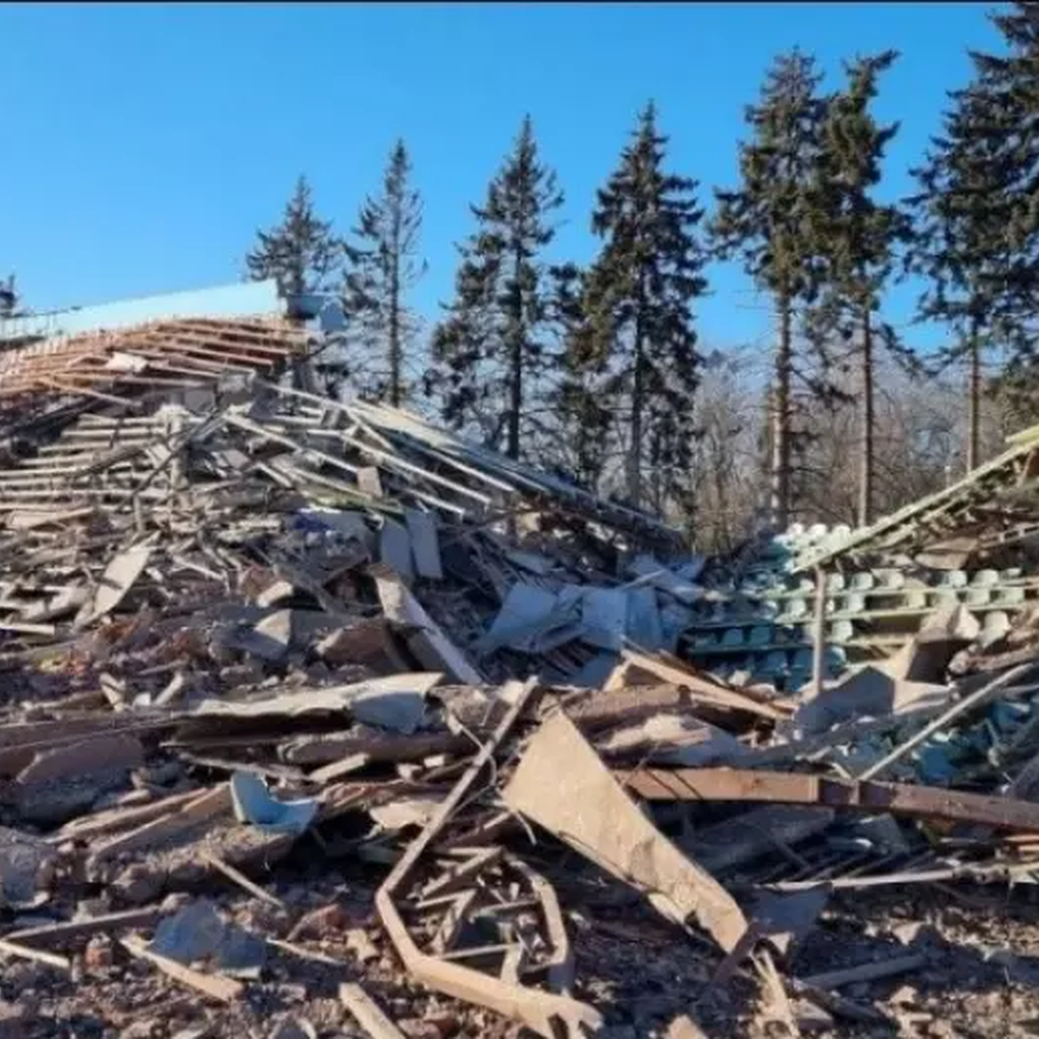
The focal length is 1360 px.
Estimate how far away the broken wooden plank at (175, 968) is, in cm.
441.4
